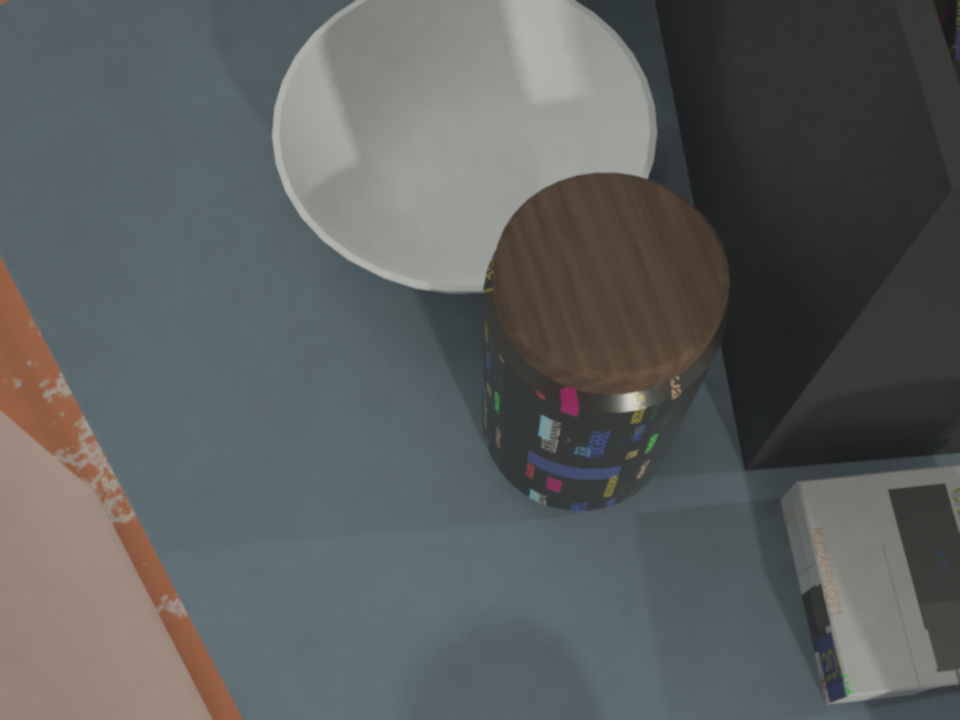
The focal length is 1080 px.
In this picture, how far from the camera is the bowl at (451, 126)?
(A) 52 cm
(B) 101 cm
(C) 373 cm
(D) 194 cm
A

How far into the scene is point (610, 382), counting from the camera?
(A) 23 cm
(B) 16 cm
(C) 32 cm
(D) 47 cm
C

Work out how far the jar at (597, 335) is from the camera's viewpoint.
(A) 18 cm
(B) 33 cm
B

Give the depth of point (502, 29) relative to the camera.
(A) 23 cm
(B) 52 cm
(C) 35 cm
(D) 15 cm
B

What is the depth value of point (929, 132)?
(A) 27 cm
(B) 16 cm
A

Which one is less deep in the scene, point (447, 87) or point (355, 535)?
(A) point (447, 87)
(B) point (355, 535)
B

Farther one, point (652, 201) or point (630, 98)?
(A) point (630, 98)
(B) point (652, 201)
A

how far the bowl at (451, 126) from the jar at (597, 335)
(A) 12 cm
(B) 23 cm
B

